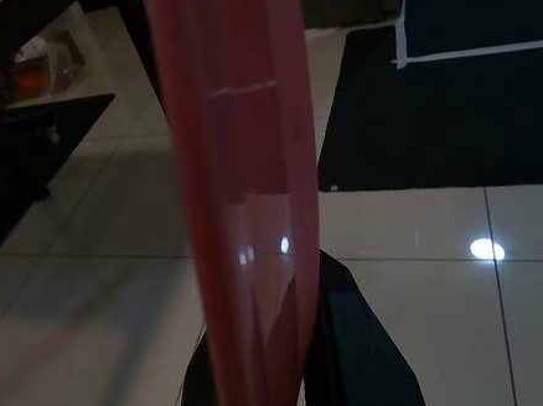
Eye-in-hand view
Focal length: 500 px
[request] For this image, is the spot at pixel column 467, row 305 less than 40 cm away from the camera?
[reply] No
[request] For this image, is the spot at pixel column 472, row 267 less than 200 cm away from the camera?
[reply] Yes
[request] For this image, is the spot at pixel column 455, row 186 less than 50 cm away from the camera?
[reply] No
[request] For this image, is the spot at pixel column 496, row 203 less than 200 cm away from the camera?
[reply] Yes
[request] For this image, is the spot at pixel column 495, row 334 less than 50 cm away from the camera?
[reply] No
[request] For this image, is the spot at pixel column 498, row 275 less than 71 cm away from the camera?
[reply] No
